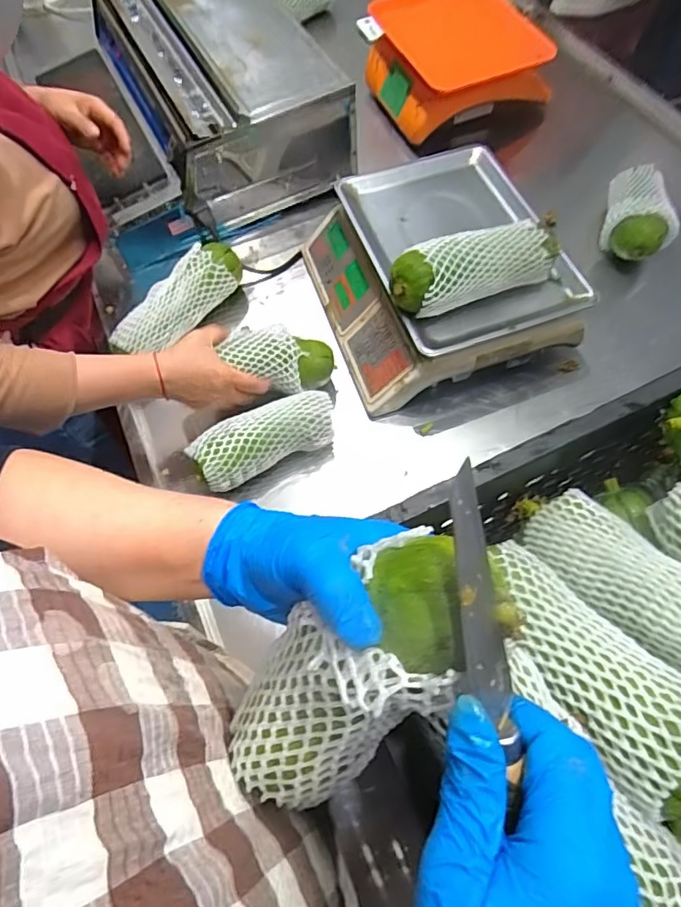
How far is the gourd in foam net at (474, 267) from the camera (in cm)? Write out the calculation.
Edge pixels: (390, 292), (557, 239)
True span ≈ 21.1 cm
Span in pixels = √((557 − 390)² + (292 − 239)²) = 175 px
Focal length ≈ 520 px
Depth = focal length × true span / span in pixels = 520 × 21.1 / 175 = 62.7 cm
